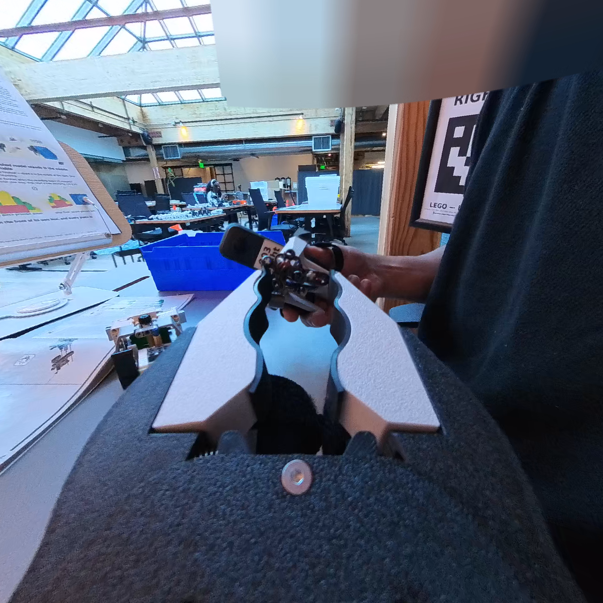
When you look at this picture and think about how far things are from the camera, which would you say is nearer, the spot at (345,465) or the spot at (403,116)? That would be the spot at (345,465).
is the spot at (391,429) closer than 10 cm to the camera
Write 1 for yes and 0 for no. 1
Guess how far the spot at (23,14) is from the lens. About 436.3 cm.
Measure the straight-line distance from the spot at (391,429) to the spot at (403,116). Roughly 91.2 cm.
does the spot at (593,191) sit further than 30 cm away from the lens
Write 1 for yes and 0 for no. 0
Say the depth of the spot at (14,62). Looks like 480.4 cm.
What depth does the camera see the spot at (565,207) at? Maybe 16.2 cm.
